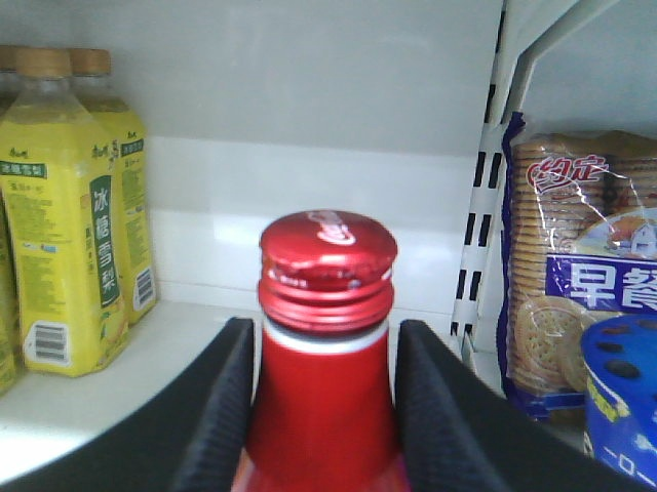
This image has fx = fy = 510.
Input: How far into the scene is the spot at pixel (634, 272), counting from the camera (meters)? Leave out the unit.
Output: 0.308
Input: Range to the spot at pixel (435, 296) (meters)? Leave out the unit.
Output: 0.434
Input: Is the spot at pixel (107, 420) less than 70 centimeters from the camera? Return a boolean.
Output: true
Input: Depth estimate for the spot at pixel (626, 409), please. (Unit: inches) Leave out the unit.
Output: 7.4
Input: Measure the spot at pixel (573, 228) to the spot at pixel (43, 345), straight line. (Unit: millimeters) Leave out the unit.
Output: 352
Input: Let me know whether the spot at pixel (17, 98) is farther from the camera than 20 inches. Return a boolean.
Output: false
